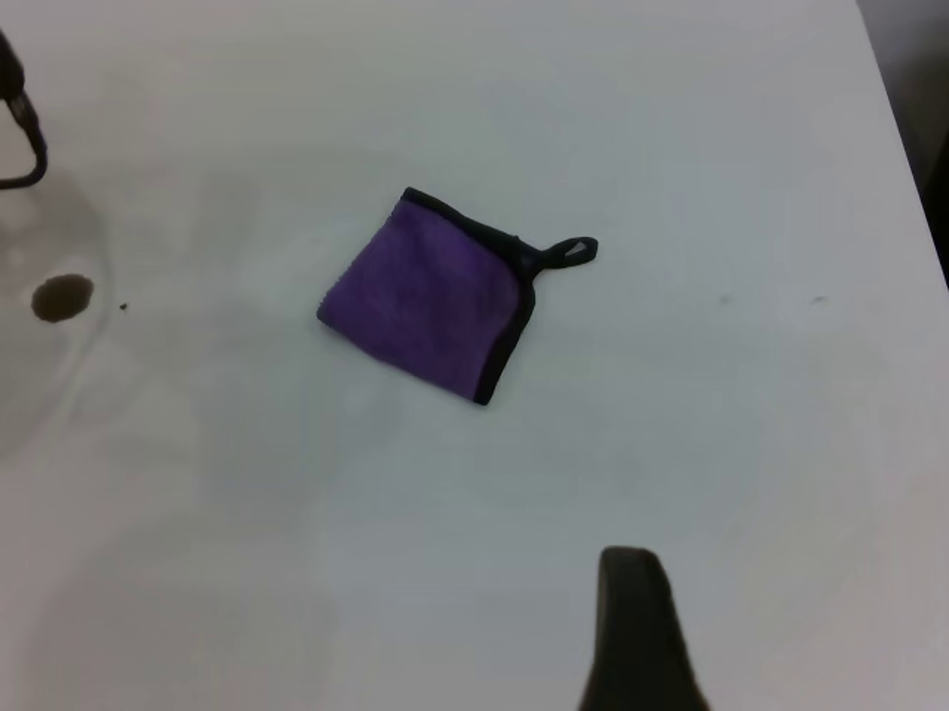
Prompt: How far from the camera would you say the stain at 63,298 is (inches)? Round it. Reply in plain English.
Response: The distance between the lens and the stain at 63,298 is 22 inches.

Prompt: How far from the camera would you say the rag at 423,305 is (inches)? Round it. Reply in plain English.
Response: The distance between the lens and the rag at 423,305 is 22 inches.

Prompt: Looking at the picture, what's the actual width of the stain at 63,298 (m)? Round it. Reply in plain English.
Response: The real width of the stain at 63,298 is roughly 0.04 metres.

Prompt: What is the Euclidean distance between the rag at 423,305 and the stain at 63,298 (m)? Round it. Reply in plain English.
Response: In the real scene, the rag at 423,305 and the stain at 63,298 are separated by 0.22 metres, point to point.

